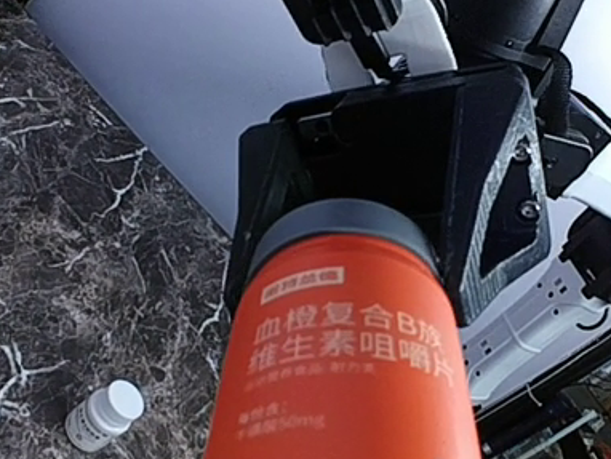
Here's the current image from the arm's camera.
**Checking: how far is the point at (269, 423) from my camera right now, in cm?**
Depth: 8.1 centimetres.

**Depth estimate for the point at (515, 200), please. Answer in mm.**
I'd say 172 millimetres.

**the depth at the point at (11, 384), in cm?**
About 33.4 centimetres from the camera.

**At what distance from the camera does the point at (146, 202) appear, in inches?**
Roughly 24.1 inches.

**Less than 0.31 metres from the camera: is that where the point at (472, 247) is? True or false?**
true

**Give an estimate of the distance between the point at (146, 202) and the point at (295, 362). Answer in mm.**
About 556 millimetres apart.

